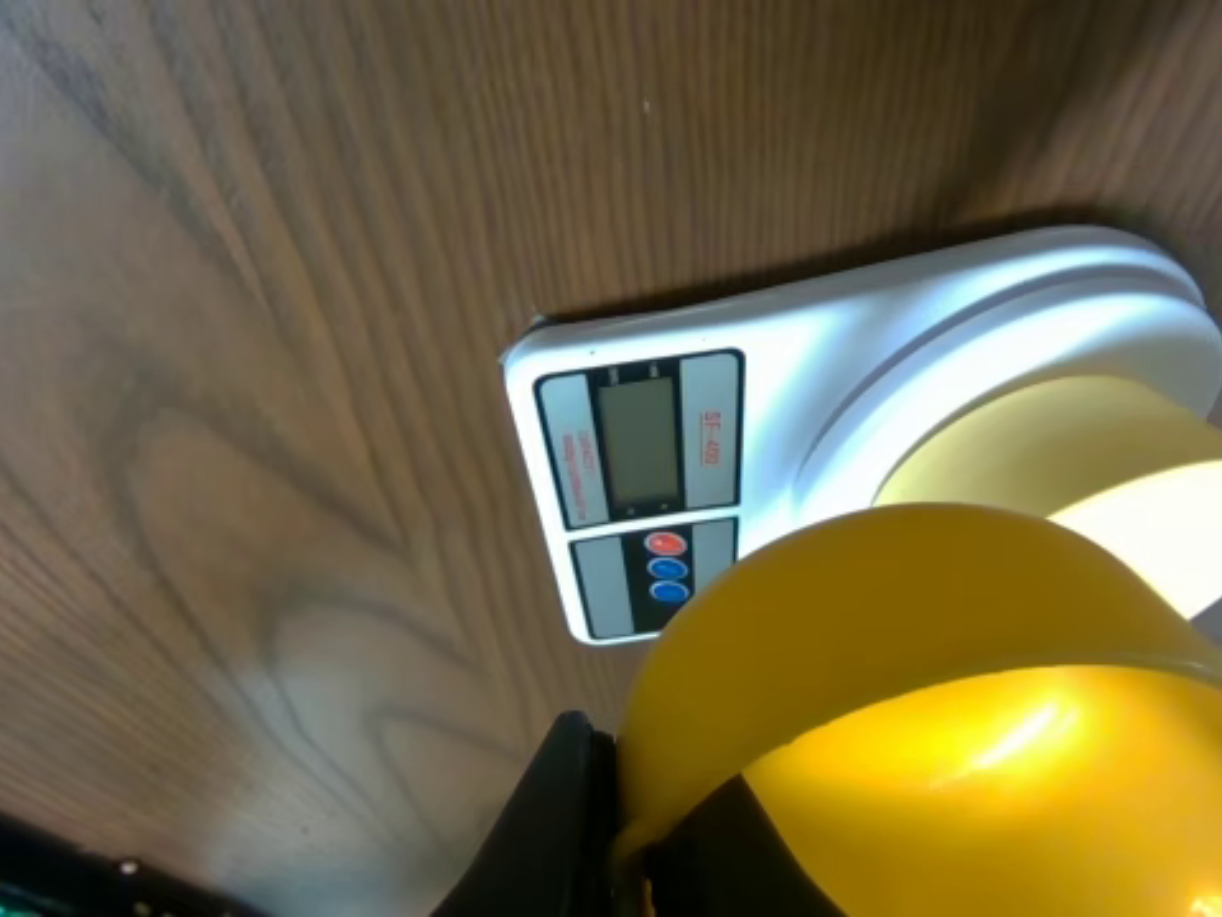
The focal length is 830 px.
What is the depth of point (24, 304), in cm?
17.9
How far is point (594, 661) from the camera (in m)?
0.361
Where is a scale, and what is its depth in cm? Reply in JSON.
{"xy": [721, 419], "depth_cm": 23.1}
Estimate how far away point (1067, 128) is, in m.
0.211
